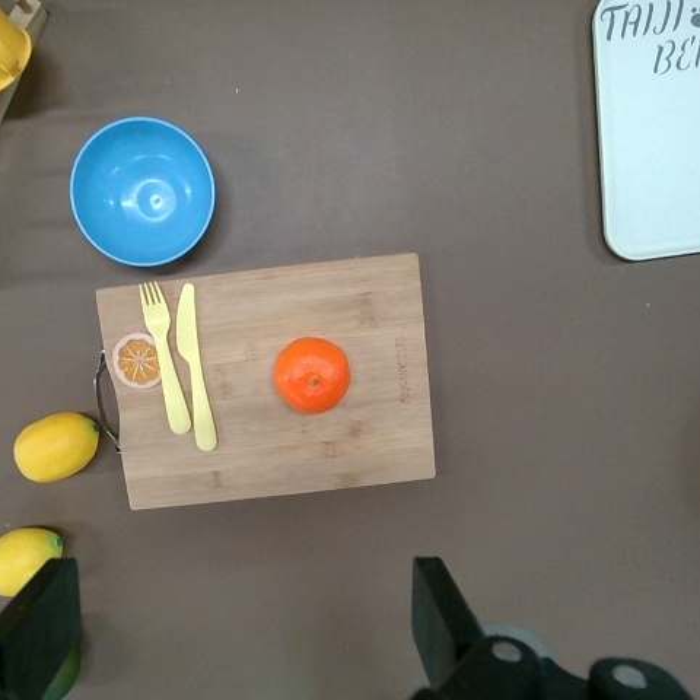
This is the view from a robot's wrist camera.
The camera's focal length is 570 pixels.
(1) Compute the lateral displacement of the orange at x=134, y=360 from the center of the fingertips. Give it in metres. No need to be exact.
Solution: Left by 0.14 metres
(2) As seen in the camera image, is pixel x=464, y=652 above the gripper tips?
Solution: Nope
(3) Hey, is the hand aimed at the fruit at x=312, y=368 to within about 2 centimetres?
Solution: Nope
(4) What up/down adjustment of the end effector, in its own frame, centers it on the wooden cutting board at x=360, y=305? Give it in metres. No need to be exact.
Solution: Up by 0.08 metres
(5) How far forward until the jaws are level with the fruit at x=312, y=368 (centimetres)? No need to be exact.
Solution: Approx. 37 centimetres
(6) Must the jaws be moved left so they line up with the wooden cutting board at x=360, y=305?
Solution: Nope
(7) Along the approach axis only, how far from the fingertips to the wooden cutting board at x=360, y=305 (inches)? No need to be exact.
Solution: Approx. 17 inches
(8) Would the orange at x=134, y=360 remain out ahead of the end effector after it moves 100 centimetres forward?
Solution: Nope
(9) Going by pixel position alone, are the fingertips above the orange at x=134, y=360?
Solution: Nope
